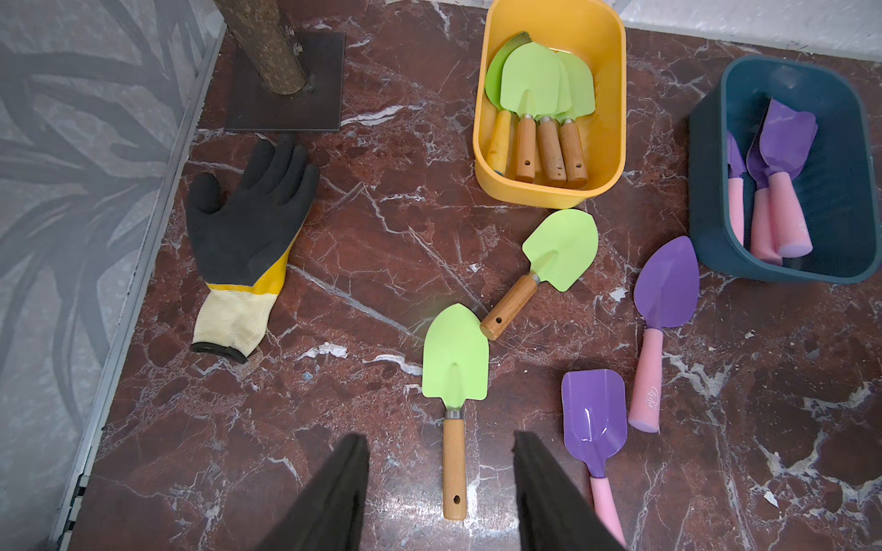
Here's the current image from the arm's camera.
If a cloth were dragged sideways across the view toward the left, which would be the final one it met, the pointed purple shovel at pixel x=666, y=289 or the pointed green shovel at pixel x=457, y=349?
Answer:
the pointed green shovel
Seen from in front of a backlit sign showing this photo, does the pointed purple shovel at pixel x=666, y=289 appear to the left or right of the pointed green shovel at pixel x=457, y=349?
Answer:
right
